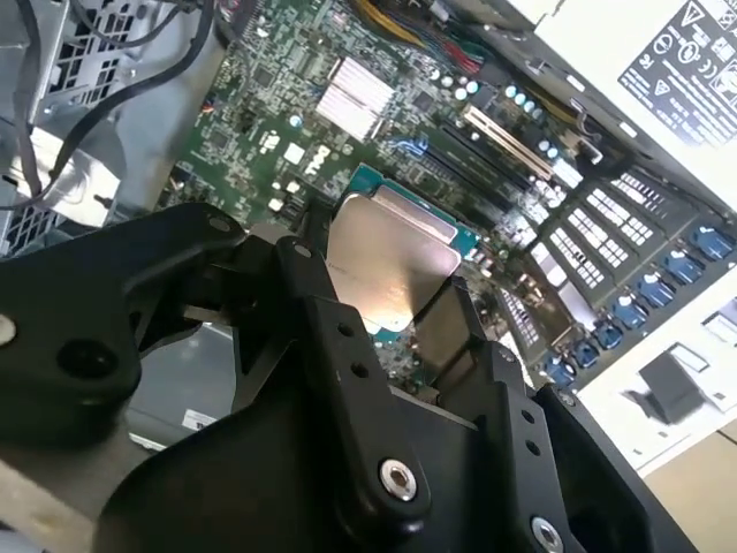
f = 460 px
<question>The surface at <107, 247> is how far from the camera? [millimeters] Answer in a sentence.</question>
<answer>From the lens, the surface at <107, 247> is about 81 mm away.</answer>
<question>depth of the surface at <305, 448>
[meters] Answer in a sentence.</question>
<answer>From the lens, the surface at <305, 448> is about 0.070 m away.</answer>
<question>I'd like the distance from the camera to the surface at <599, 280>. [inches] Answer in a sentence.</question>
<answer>The z-distance from the camera to the surface at <599, 280> is 12.3 in.</answer>
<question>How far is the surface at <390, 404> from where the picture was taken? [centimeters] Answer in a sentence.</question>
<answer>The z-distance from the camera to the surface at <390, 404> is 7.5 cm.</answer>
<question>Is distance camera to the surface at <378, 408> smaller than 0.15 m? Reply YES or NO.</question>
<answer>YES.</answer>
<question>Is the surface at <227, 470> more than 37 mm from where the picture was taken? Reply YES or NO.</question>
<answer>YES.</answer>
